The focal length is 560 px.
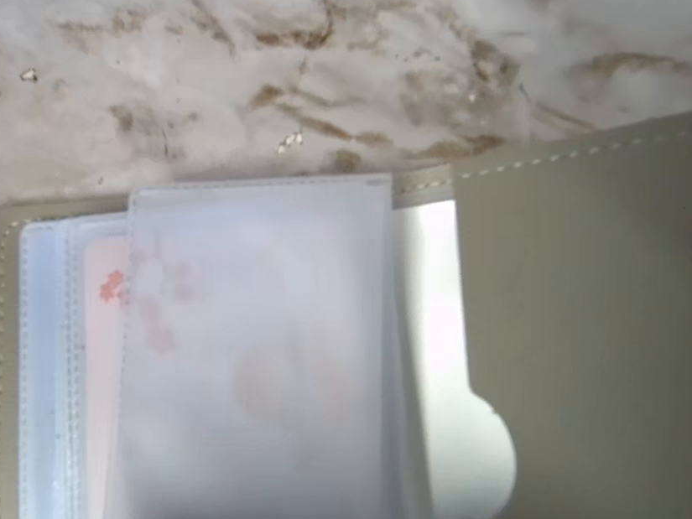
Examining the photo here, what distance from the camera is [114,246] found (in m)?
0.112

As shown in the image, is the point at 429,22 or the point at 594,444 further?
the point at 429,22

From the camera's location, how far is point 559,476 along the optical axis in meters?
0.103

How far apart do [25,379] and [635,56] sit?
14.3 centimetres

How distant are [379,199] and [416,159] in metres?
0.016

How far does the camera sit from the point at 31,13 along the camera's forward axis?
12.6 cm

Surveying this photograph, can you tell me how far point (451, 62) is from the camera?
0.429 feet

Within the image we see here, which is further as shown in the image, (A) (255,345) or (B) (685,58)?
(B) (685,58)

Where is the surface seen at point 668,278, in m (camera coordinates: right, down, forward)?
(0.050, 0.003, 0.102)

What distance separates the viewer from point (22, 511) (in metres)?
0.103

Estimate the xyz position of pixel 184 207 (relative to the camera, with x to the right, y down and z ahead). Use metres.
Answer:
(-0.034, -0.010, 0.113)

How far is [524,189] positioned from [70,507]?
10.5 cm

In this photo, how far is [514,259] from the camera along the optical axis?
0.364 ft

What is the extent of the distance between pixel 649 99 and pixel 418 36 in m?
0.049

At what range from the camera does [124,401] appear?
104 mm

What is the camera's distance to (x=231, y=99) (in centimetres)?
12.6

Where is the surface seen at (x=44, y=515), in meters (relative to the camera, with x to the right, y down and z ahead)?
(-0.061, 0.048, 0.103)

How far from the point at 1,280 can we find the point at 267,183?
2.46 inches

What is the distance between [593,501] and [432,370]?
32 millimetres

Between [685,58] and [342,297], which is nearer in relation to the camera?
[342,297]

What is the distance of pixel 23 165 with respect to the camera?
121 mm
